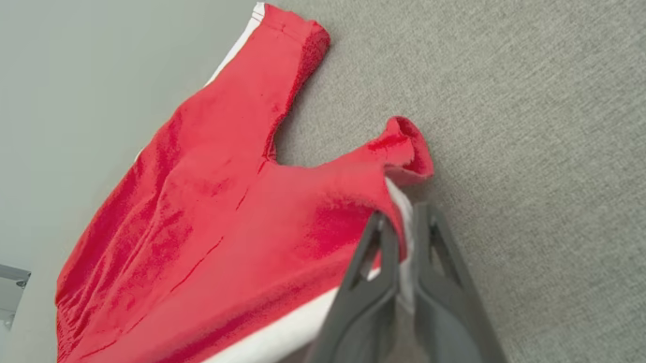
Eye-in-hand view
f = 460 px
What's the camera's distance to the spot at (139,13)?
777 mm
I'm trying to figure out if the spot at (0,150) or the spot at (269,93) is closer to the camera. Which?
The spot at (269,93)
Range to the spot at (644,231)?
145 mm
How far away from the viewer does the spot at (91,214) sit?
543 mm
I need to know: is the spot at (75,336) over 700 mm from the camera? True or false?
False
What is the direct line distance between the spot at (644,231) and the spot at (139,13)?
799 mm
